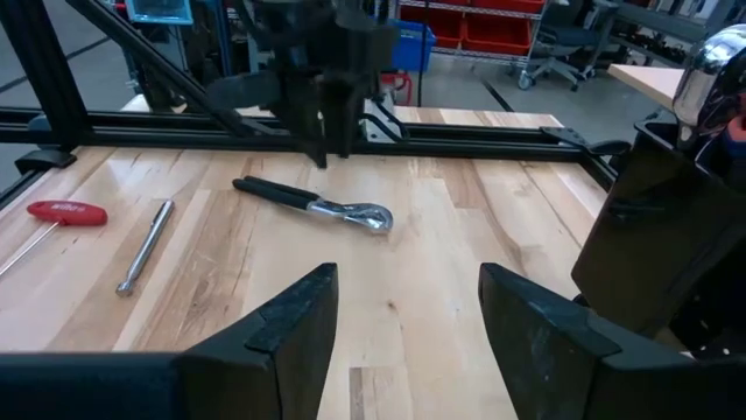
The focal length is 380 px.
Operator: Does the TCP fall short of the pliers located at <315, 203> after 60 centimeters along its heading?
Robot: no
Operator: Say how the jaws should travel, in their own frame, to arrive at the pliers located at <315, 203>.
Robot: left by 7.8 centimeters, then down by 8.4 centimeters, then forward by 30.1 centimeters
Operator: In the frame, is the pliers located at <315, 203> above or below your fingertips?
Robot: above
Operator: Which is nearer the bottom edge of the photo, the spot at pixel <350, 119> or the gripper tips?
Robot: the gripper tips
